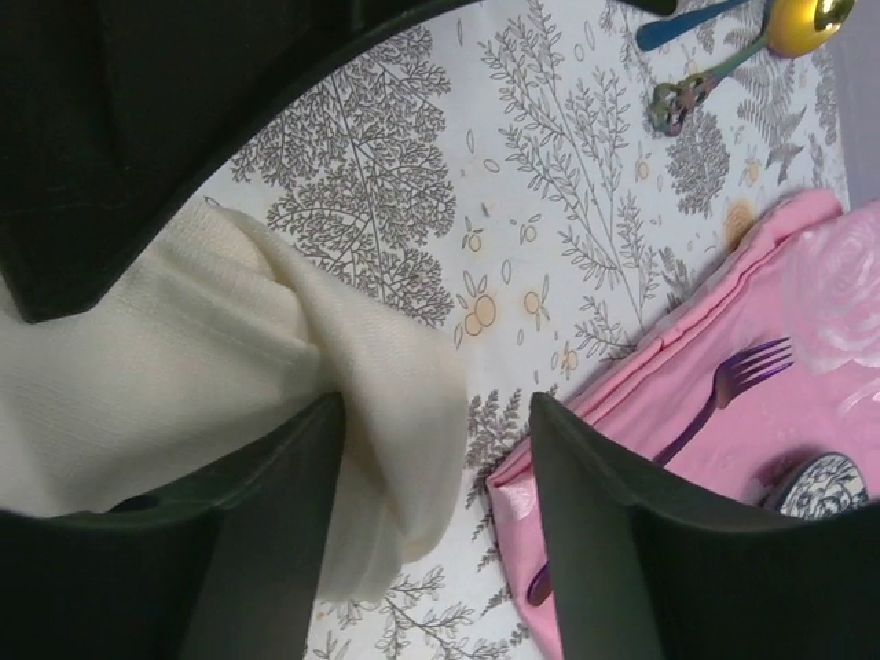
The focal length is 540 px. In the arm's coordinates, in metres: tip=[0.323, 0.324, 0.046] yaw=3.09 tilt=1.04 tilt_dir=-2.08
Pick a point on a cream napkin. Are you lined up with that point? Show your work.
Cream napkin: pixel (222, 333)
Where the gripper would land if it went straight down: (425, 403)
Offset right in the picture ≈ -0.052 m
Offset up in the picture ≈ 0.019 m
Picture right, in the arm's axes = (cos(yaw), sin(yaw)) = (cos(3.09), sin(3.09)) = (-0.999, 0.052)
Picture up, in the arm's axes = (-sin(yaw), cos(yaw)) = (-0.052, -0.999)
Move = offset right × picture right + offset up × picture up = -0.052 × (-0.999, 0.052) + 0.019 × (-0.052, -0.999) = (0.051, -0.022) m
New position = tip + move = (0.323, 0.324) + (0.051, -0.022) = (0.374, 0.302) m
Length of the move = √(0.051² + (-0.022)²) = 0.056 m
Lined up (within 0.02 m)? 0.056 ≥ 0.02, so no
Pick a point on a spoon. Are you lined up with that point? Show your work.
Spoon: pixel (802, 26)
Where the gripper would land if it went straight down: (425, 403)
Offset right in the picture ≈ 0.266 m
Offset up in the picture ≈ 0.202 m
Picture right, in the arm's axes = (cos(yaw), sin(yaw)) = (cos(3.09), sin(3.09)) = (-0.999, 0.052)
Picture up, in the arm's axes = (-sin(yaw), cos(yaw)) = (-0.052, -0.999)
Move = offset right × picture right + offset up × picture up = 0.266 × (-0.999, 0.052) + 0.202 × (-0.052, -0.999) = (-0.276, -0.188) m
New position = tip + move = (0.323, 0.324) + (-0.276, -0.188) = (0.047, 0.136) m
Length of the move = √((-0.276)² + (-0.188)²) = 0.334 m
Lined up (within 0.02 m)? 0.334 ≥ 0.02, so no
